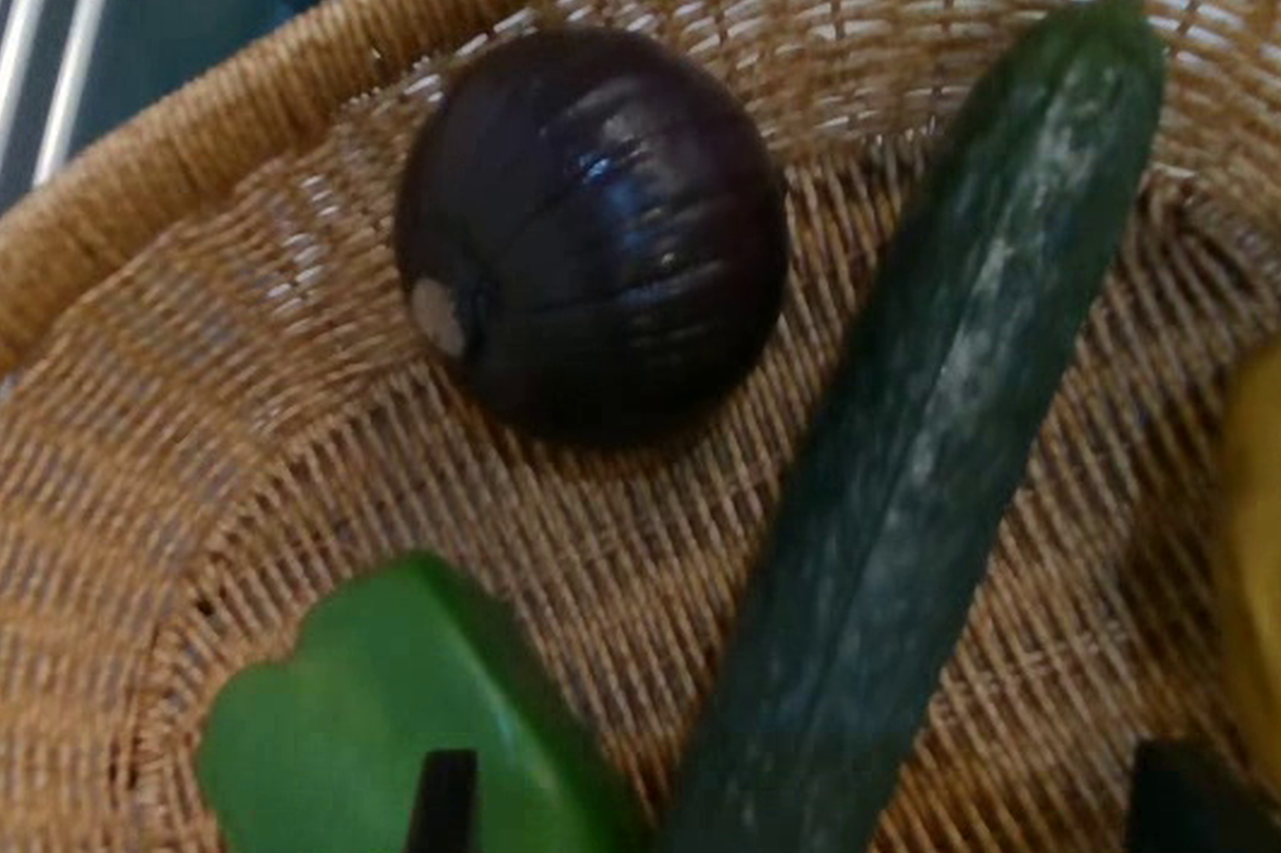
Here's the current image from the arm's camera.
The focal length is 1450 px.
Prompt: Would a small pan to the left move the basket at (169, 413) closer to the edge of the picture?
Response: no

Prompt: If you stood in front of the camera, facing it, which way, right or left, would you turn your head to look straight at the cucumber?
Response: left

